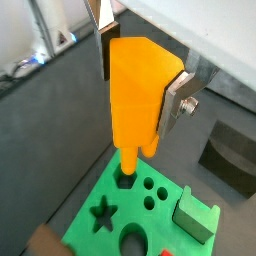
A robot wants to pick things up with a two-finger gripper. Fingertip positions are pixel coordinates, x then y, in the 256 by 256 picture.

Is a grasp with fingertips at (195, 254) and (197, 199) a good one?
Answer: Yes

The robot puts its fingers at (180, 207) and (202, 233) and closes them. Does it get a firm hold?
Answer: No

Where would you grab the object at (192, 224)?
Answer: [[172, 195], [212, 249]]

